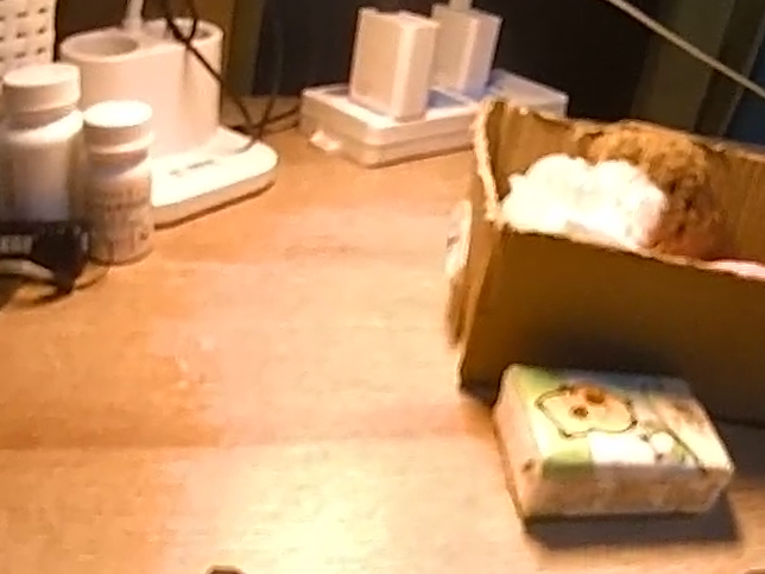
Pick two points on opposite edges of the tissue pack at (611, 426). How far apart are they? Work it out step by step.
Actual size ≈ 4.7 cm
Opposite edges: (610, 373), (615, 518)
Apparent size = √((615 − 610)² + (518 − 373)²) = 145 px
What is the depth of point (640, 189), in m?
0.256
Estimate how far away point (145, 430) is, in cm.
20.6
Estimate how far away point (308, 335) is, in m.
0.261
